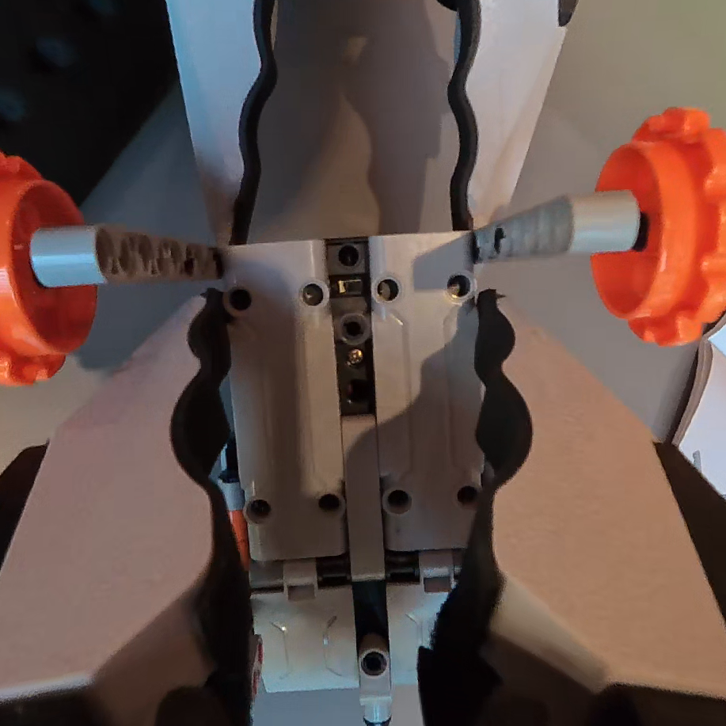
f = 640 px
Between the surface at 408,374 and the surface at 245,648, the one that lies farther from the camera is the surface at 408,374.
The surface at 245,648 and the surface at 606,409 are 6.2 cm apart.
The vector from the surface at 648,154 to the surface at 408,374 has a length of 6.6 cm.
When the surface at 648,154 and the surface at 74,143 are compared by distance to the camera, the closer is the surface at 648,154.
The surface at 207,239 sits 20.9 cm from the camera.
